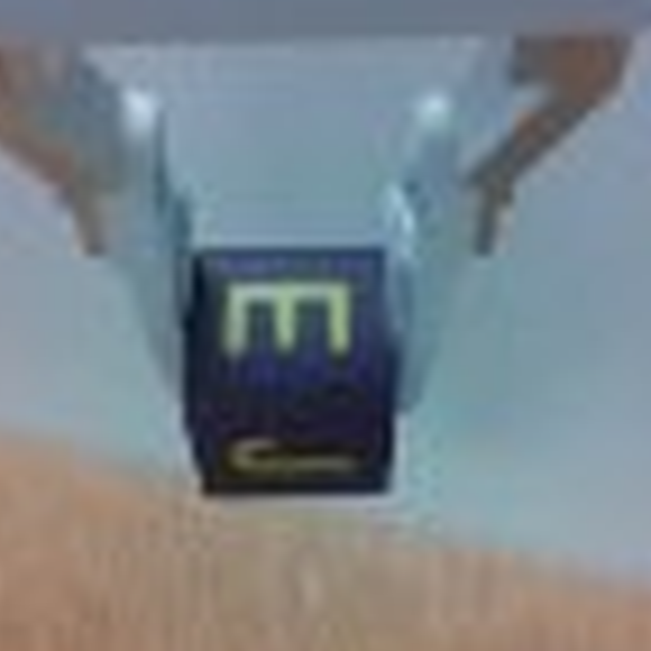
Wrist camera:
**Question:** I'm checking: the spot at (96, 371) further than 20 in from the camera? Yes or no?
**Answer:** no

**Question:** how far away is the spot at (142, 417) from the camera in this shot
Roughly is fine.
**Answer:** Approximately 16 in.

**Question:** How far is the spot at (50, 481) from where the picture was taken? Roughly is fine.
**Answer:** Somewhere near 16 in.

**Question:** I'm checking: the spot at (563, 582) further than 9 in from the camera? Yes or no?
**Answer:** yes

